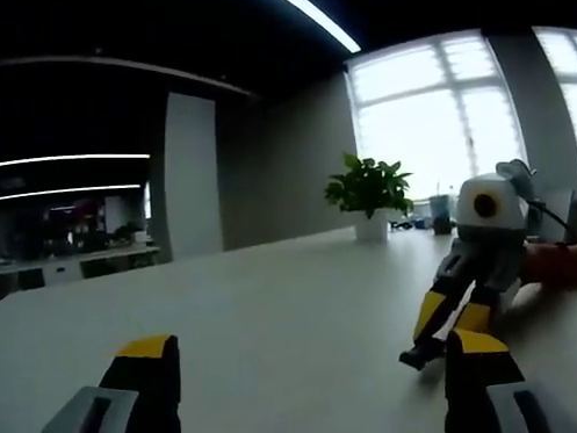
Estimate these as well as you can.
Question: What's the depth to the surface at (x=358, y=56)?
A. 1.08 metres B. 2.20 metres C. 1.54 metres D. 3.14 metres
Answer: B

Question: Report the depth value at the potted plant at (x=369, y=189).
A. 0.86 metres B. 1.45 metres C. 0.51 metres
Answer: A

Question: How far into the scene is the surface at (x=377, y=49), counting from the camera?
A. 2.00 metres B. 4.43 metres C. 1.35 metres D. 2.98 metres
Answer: A

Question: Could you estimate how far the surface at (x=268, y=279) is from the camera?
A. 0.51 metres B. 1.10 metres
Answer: A

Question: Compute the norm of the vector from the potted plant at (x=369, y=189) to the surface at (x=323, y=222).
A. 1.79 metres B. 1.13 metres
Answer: A

